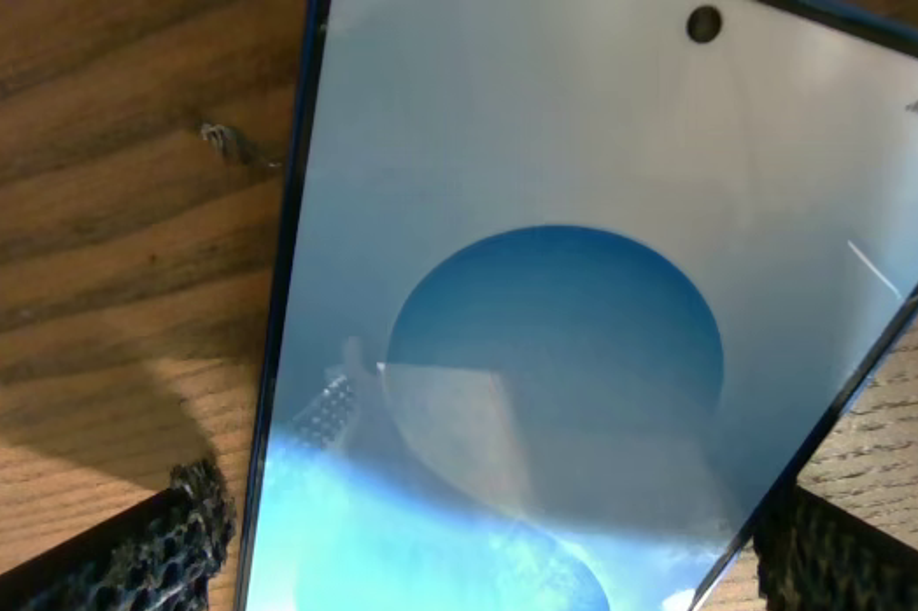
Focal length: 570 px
Q: my fingertips and the phone @ 638,203, less than 100 mm apart?
A: yep
